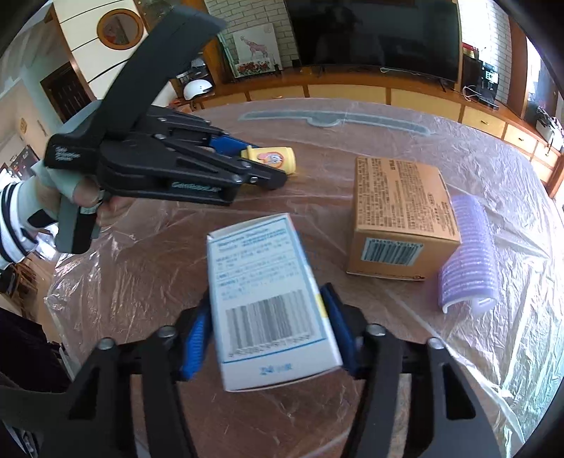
Please compute the straight-line distance between the white medicine box seen at (268, 299) and the point at (273, 167).
=> 11.1 cm
Where along the depth axis is the tan cardboard box seen at (402, 215), counting from the camera?
=> 9.0 cm
Quick one: depth of the point at (154, 70)?
=> 6.8 cm
